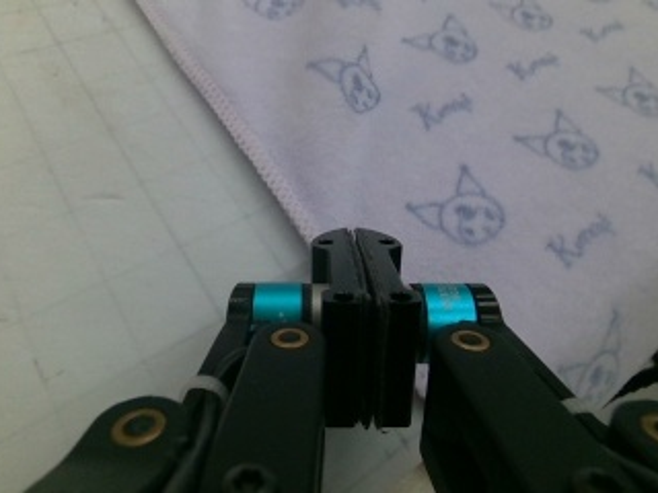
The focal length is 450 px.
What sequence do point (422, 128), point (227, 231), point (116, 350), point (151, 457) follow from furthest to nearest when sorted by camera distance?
point (422, 128)
point (227, 231)
point (116, 350)
point (151, 457)

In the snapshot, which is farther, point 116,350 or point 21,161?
point 21,161

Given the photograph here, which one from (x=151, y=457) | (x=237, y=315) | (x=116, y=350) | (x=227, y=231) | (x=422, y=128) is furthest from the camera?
(x=422, y=128)

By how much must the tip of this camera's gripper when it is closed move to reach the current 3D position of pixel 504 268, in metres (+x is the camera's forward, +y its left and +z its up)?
(0.004, -0.041, 0.002)

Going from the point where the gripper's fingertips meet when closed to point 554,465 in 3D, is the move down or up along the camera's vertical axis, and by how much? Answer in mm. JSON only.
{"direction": "down", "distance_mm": 17}

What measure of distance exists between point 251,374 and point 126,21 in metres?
0.158

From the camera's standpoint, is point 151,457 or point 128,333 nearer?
point 151,457

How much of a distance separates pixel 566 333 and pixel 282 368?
0.075 meters

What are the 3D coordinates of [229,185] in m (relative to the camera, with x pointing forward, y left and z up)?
(0.132, 0.030, 0.018)

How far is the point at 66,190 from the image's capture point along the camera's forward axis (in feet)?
0.397

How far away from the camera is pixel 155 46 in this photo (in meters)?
0.158

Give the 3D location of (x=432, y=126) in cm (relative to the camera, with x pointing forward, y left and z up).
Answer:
(15.7, -3.6, 4.2)

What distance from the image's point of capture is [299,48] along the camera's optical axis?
167mm

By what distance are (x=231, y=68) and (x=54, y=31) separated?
0.065m

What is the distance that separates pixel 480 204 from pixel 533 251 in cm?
2.0

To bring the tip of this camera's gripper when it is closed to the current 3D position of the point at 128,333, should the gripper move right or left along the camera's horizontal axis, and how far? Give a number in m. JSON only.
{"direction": "left", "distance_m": 0.052}

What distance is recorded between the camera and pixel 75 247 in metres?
0.113

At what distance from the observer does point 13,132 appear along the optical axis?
128mm

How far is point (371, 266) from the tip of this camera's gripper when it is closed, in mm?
25

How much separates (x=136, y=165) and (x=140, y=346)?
5.6 cm

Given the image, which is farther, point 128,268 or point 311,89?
point 311,89

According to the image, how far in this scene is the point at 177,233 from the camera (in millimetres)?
120

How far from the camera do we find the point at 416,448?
9.9cm

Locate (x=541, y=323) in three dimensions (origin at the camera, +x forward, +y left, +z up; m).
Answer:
(0.106, -0.050, -0.018)

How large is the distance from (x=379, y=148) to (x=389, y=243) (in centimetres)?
5.3

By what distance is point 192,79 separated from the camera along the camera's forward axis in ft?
0.494

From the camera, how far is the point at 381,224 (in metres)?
0.120
